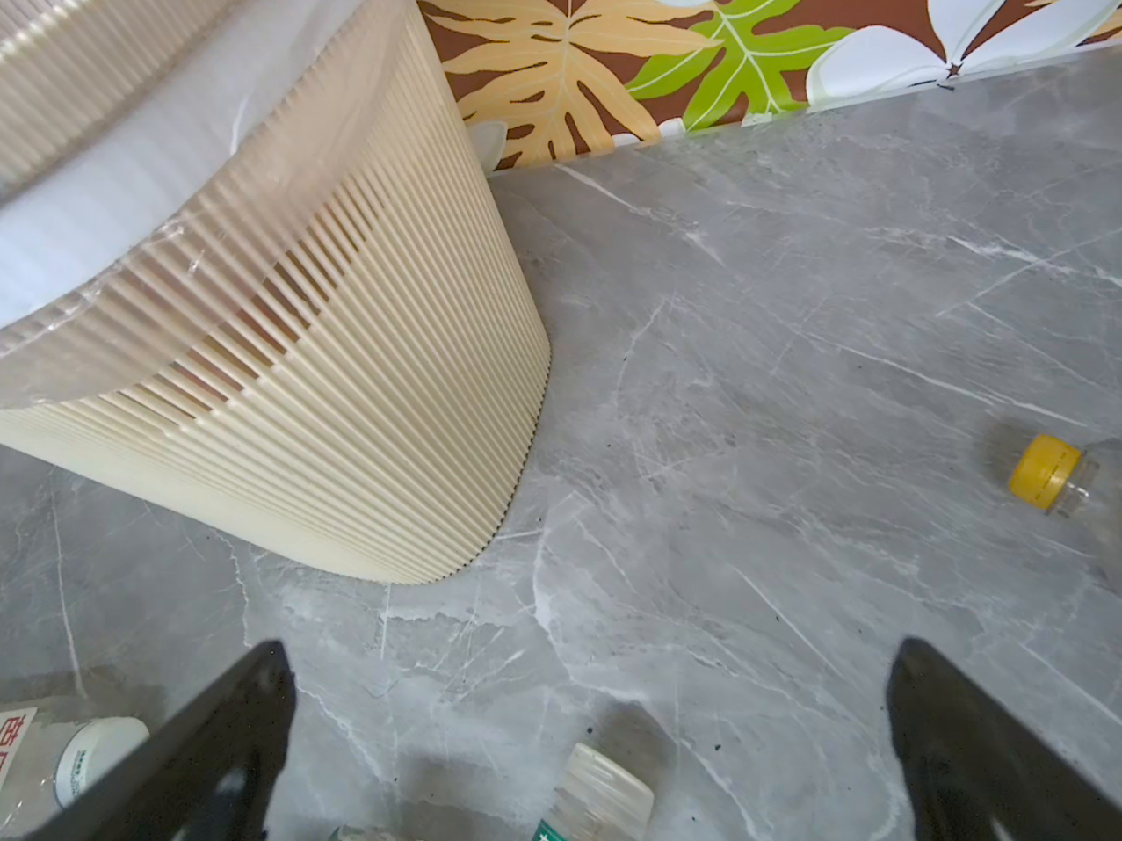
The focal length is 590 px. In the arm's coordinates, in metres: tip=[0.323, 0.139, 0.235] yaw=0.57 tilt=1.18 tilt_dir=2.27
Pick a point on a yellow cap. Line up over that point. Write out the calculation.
Yellow cap: at (1051, 458)
Where the gripper would land: (734, 798)
Gap right in the picture: about 0.158 m
Gap up in the picture: about 0.109 m
Picture right, in the arm's axes = (cos(yaw), sin(yaw)) = (cos(0.57), sin(0.57)) = (0.842, 0.540)
Picture up, in the arm's axes = (-sin(yaw), cos(yaw)) = (-0.540, 0.842)
Move = gap right * picture right + gap up * picture up = 0.158 * (0.842, 0.540) + 0.109 * (-0.540, 0.842) = (0.074, 0.177) m
Target = tip + move = (0.323, 0.139) + (0.074, 0.177) = (0.397, 0.316) m
Length of the move = sqrt(0.074^2 + 0.177^2) = 0.192 m
Lined up already (within 0.02 m)? 0.192 >= 0.02, so no
